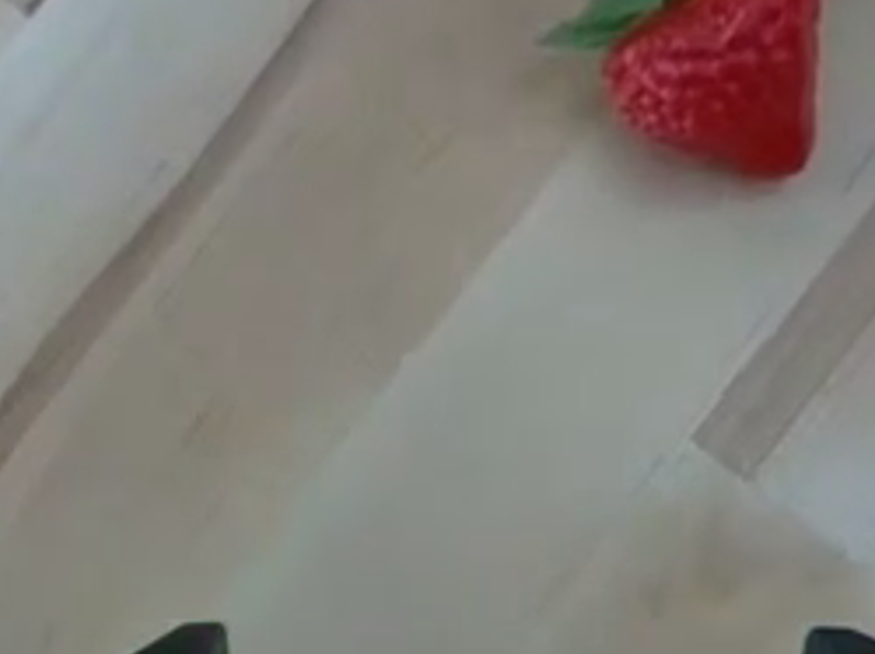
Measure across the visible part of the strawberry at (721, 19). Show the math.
True size: about 3.5 cm
Edges: (584, 12), (818, 25)
Size in the image = sqrt((818 - 584)^2 + (25 - 12)^2) = 234 px
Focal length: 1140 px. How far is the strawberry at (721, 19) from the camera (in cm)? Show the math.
Distance from the camera = focal length * true size / size in the image = 1140 * 3.5 / 234 = 17.1 cm
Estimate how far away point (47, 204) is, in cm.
19.3
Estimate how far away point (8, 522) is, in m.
0.19
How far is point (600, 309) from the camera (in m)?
0.18
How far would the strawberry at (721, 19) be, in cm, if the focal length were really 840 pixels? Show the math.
Distance from the camera = focal length * true size / size in the image = 840 * 3.5 / 234 = 12.6 cm
